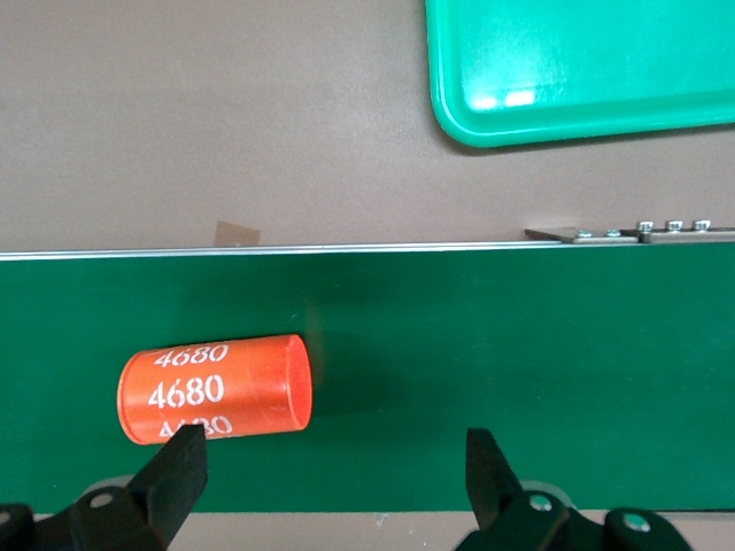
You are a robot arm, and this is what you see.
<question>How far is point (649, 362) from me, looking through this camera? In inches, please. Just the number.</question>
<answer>9.0</answer>
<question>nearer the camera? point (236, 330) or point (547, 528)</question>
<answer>point (547, 528)</answer>
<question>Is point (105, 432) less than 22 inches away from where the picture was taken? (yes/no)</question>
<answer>Yes</answer>
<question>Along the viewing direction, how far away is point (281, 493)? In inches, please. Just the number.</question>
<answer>9.7</answer>
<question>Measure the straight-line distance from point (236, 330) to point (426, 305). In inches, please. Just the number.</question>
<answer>3.9</answer>
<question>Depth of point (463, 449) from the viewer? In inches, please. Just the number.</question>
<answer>9.4</answer>
